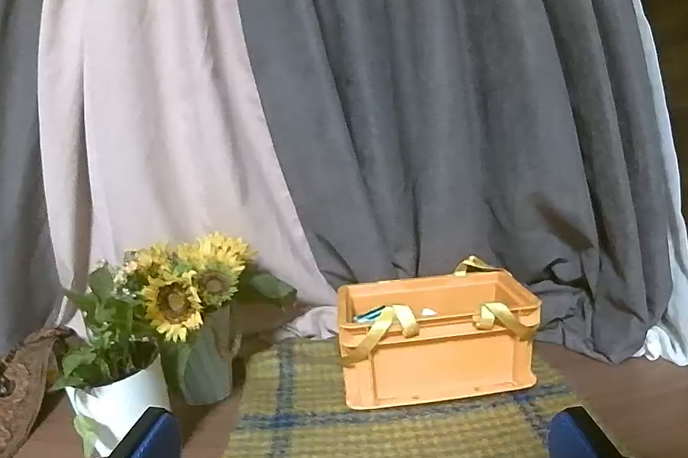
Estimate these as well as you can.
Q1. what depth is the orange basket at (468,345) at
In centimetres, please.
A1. 61.6 cm.

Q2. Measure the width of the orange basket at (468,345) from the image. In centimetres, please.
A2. 28.7 cm.

